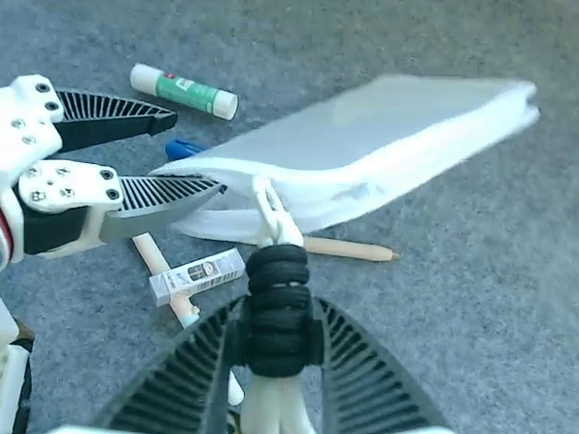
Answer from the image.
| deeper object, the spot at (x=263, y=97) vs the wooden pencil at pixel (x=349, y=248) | The spot at (x=263, y=97) |
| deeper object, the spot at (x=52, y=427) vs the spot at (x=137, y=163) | The spot at (x=137, y=163) |
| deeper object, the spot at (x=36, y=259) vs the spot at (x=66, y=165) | The spot at (x=36, y=259) |
